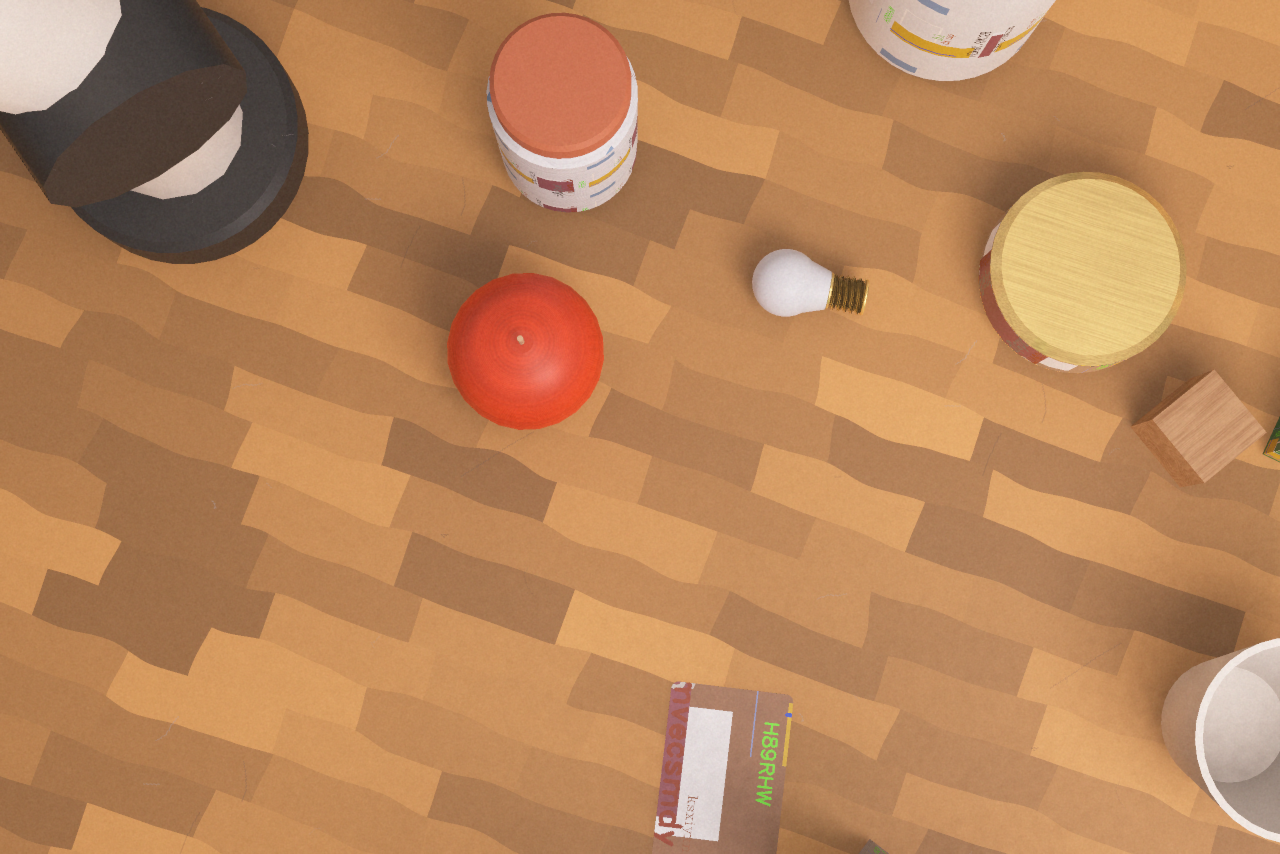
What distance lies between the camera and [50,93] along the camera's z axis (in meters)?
0.60

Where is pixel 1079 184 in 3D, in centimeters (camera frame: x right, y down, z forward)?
(19.0, -10.5, 78.2)

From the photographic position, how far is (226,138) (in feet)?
2.50

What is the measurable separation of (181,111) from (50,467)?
0.23 meters

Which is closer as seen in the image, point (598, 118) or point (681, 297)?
point (598, 118)

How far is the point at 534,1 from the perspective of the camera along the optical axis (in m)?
0.82

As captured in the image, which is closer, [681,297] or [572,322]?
[572,322]

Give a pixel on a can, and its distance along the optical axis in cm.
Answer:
(1082, 272), 77.9 cm

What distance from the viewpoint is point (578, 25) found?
71.0 cm

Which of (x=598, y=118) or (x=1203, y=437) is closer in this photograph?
(x=598, y=118)

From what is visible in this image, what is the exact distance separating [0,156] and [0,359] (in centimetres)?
9.2

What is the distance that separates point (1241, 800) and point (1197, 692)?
0.210ft

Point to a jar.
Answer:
(564,111)

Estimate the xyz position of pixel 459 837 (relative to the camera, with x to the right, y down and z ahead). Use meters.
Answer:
(-0.079, 0.179, 0.791)

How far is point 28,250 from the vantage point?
81.3 centimetres

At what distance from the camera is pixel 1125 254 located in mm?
779

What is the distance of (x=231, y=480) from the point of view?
80.4 centimetres

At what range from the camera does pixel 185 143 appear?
680 millimetres

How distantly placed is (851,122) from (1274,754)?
1.102ft
